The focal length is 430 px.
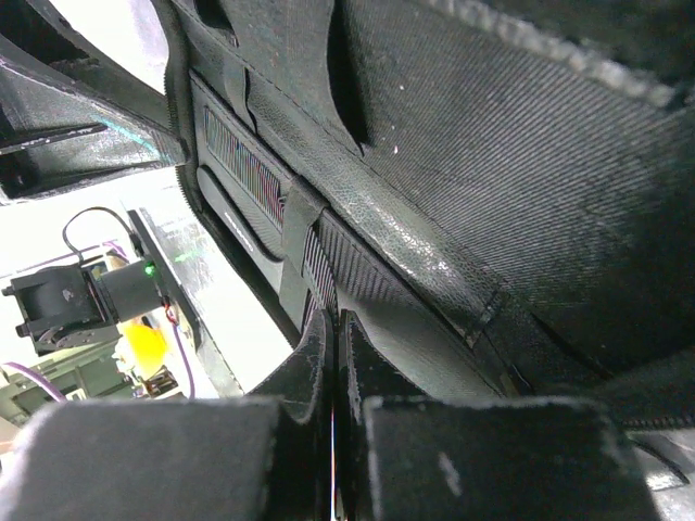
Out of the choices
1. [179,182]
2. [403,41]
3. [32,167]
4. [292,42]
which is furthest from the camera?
[179,182]

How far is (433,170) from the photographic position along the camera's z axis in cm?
9.0

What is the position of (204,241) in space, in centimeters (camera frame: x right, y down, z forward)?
(-10.5, -1.5, 31.6)

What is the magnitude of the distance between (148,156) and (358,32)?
14.8cm

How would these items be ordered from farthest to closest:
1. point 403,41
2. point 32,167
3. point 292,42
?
1. point 32,167
2. point 292,42
3. point 403,41

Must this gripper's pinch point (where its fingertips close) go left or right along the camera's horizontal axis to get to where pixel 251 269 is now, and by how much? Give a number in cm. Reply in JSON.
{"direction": "left", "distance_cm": 4.8}

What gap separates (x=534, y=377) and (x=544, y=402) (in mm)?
64

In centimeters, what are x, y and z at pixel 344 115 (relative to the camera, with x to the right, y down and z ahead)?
(0.0, -3.7, 10.8)

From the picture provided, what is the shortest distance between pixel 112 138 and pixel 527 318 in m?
0.193

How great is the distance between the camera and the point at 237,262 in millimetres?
233

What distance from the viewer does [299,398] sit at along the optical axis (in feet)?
0.252

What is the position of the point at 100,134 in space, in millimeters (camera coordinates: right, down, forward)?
(-112, -58, 192)

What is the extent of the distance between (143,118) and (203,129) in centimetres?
2.9

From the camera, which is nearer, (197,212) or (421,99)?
(421,99)

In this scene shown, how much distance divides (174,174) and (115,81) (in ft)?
0.355

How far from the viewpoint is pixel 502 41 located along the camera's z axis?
2.47 inches

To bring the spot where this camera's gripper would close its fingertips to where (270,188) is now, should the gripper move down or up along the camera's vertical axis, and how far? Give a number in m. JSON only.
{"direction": "up", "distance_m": 0.051}

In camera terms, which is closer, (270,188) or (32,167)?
(270,188)

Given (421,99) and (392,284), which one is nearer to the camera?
(421,99)

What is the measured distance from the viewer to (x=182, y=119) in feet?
0.716

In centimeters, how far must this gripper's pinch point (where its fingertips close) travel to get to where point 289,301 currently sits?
5.4

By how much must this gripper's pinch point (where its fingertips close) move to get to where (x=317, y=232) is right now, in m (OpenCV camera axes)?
(-0.008, -0.031, 0.005)

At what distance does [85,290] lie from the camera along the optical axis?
0.456 m

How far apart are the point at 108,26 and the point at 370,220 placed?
0.308 metres

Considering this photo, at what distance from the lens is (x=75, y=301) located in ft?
1.449

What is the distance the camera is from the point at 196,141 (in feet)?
0.749

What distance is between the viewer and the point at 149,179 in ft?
1.331
